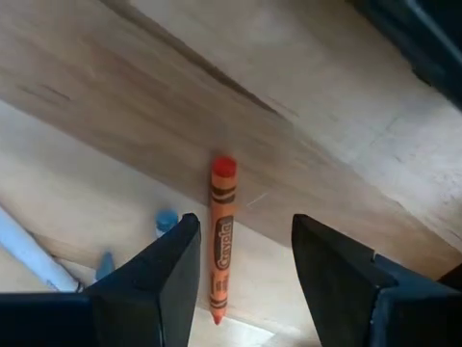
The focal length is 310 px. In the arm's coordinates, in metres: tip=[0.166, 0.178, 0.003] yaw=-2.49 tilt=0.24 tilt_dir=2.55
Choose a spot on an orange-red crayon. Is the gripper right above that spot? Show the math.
Orange-red crayon: pixel (225, 165)
Where the gripper would land: (246, 200)
Offset right in the picture: about -0.008 m
Offset up in the picture: about 0.017 m
Picture right, in the arm's axes = (cos(yaw), sin(yaw)) = (cos(-2.49), sin(-2.49)) = (-0.795, -0.606)
Picture up, in the arm's axes = (-sin(yaw), cos(yaw)) = (0.606, -0.795)
Move = offset right * picture right + offset up * picture up = -0.008 * (-0.795, -0.606) + 0.017 * (0.606, -0.795) = (0.017, -0.009) m
New position = tip + move = (0.166, 0.178) + (0.017, -0.009) = (0.183, 0.169) m
Length of the move = sqrt(0.017^2 + (-0.009)^2) = 0.019 m
Lined up (within 0.02 m)? 0.019 < 0.02, so yes
